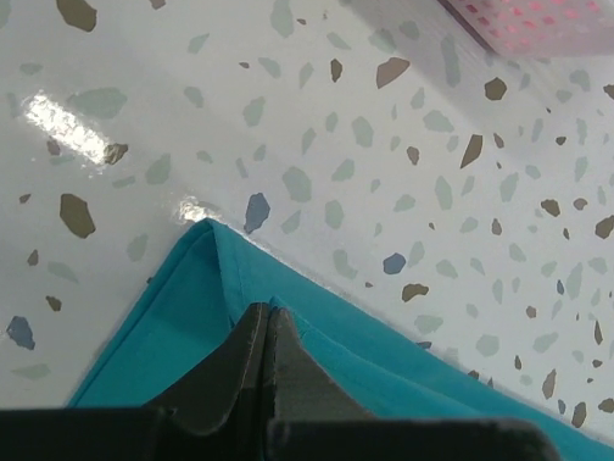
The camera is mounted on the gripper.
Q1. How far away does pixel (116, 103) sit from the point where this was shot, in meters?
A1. That's 0.217 m.

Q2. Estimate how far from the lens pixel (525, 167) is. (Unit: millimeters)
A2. Pixel (525, 167) sits about 320 mm away.

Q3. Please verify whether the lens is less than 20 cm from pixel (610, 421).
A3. Nope

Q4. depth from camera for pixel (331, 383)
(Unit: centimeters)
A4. 8.5 cm from the camera.

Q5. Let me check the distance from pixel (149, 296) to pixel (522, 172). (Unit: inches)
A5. I get 9.8 in.

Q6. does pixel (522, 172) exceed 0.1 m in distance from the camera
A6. Yep

